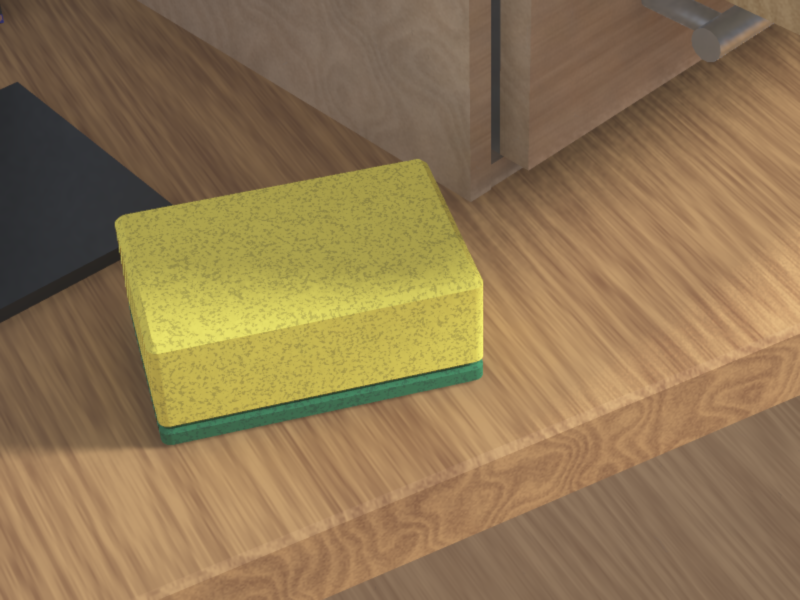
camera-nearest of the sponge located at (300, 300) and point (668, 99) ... The sponge located at (300, 300).
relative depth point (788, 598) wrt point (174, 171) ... 894 mm.
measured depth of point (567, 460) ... 501 mm.
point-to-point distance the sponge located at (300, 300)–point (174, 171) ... 120 mm.
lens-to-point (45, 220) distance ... 557 mm.
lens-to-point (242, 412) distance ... 491 mm.
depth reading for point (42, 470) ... 486 mm.
